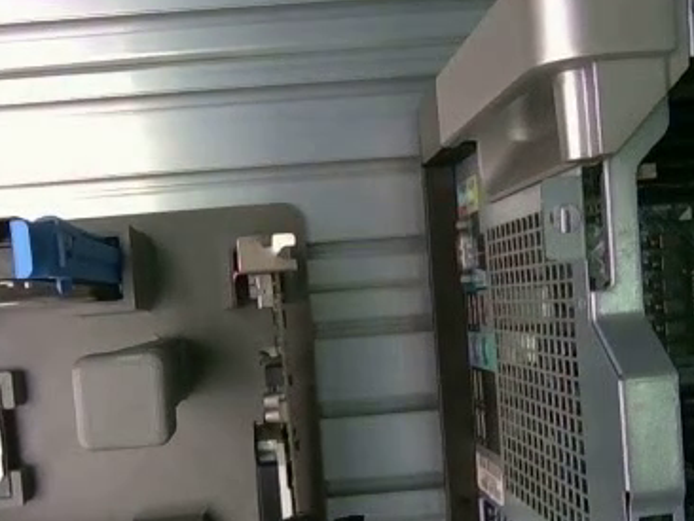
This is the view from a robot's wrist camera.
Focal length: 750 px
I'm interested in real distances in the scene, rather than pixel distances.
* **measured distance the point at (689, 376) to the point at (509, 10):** 219 mm
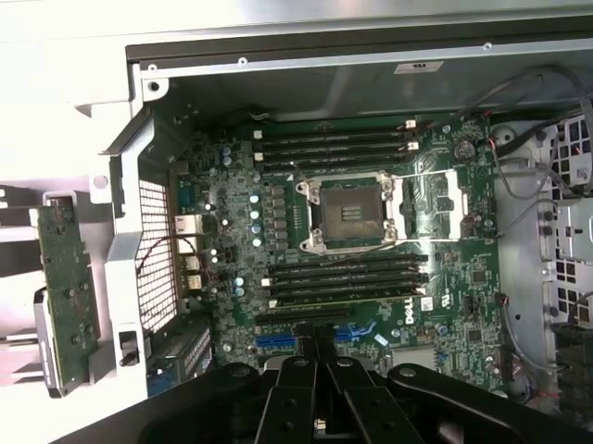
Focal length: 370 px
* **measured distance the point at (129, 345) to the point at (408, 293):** 246 mm
